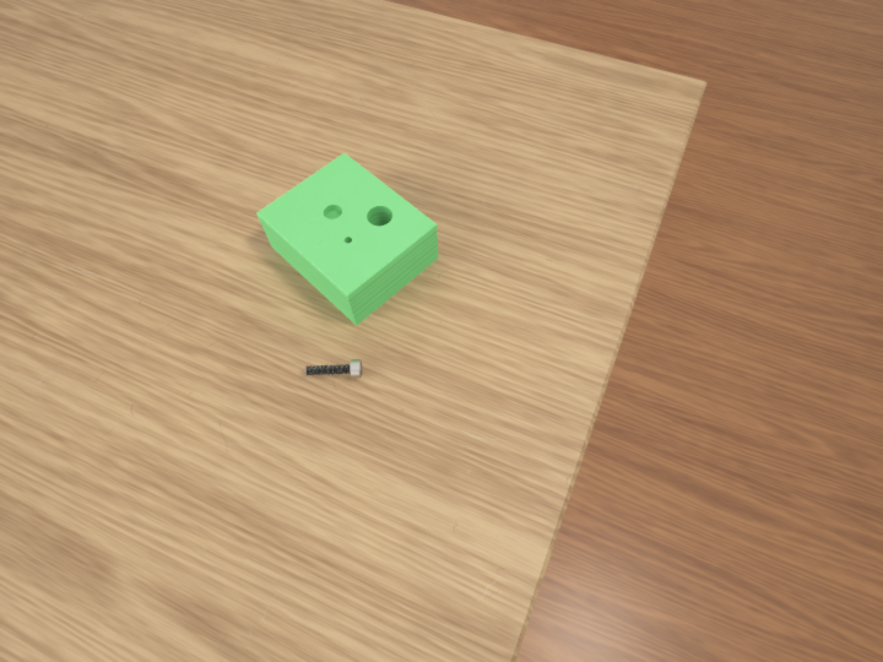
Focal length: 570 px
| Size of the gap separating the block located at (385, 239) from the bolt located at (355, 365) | 0.9in |
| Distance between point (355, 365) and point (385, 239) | 2.6in |
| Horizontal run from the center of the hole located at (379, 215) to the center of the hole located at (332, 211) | 1.0in |
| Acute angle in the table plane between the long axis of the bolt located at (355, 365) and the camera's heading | 90° |
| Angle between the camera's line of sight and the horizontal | 61° |
